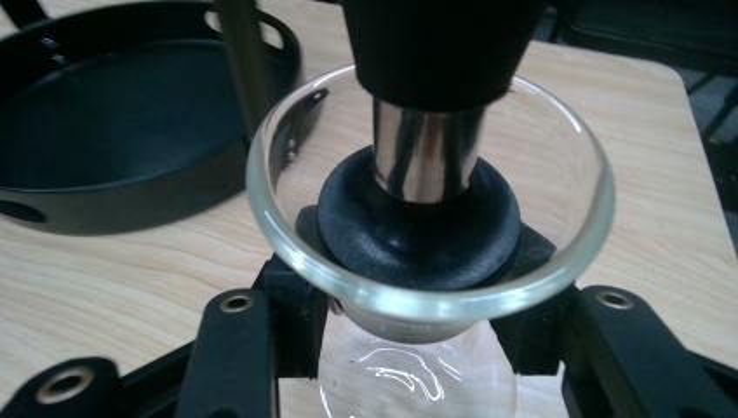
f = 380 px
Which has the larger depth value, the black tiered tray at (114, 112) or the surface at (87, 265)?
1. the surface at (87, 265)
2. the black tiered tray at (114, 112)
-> 2. the black tiered tray at (114, 112)
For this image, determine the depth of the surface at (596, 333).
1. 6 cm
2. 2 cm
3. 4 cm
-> 1. 6 cm
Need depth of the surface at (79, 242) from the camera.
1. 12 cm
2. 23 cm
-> 2. 23 cm
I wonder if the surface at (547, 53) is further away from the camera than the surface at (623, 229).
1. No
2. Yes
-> 2. Yes
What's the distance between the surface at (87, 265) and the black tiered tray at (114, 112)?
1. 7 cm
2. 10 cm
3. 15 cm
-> 3. 15 cm
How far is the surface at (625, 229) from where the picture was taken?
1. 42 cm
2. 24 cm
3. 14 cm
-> 2. 24 cm
